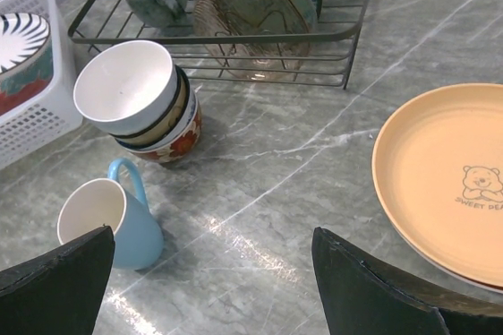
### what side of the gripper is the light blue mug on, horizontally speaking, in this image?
left

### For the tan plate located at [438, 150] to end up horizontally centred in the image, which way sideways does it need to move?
left

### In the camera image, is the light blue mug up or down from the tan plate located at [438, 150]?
down

